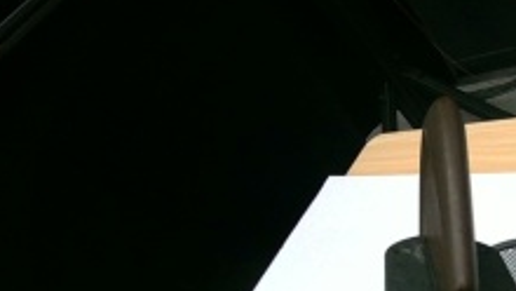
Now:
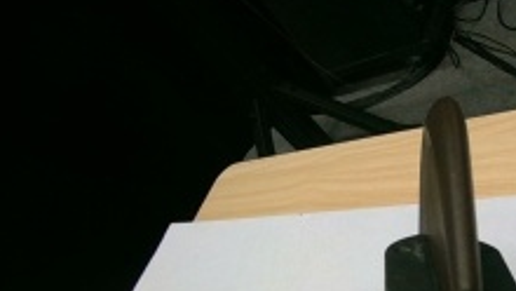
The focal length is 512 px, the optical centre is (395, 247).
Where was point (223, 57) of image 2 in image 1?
[364, 43]
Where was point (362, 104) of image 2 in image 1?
[483, 94]
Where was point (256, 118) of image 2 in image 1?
[385, 100]
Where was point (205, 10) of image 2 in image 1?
[354, 1]
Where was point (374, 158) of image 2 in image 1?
[499, 136]
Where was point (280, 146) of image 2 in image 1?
[403, 126]
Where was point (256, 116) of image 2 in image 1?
[385, 98]
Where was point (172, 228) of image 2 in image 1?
[330, 180]
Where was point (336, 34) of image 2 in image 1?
[467, 27]
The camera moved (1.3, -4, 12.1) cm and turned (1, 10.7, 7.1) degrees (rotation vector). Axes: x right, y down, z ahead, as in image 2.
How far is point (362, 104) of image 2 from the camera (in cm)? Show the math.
Same point in image 1: (483, 94)
Lens distortion: small
With the camera's turn undone = (483, 94) rotated by (-1, -10.7, -7.1) degrees = (368, 102)
Parallax in x = 368 - 362 = 6 px, too small to triangulate
Estimated depth ≈ 167.0 cm
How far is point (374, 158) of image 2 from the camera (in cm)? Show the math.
Same point in image 1: (499, 136)
Lens distortion: small
With the camera's turn undone = (499, 136) rotated by (-1, -10.7, -7.1) degrees = (388, 141)
Parallax in y = 141 - 158 = -17 px
Pixels from centre = 141 - 247 = -106 px
Depth = (focal length * move down - pixels from centre * move ahead) / parallax = (512 * (-4) - (-106) * 12.1) / (-17) = (-2048 - (-1282.6)) / (-17) = -765.4 / (-17) = 45.0 cm
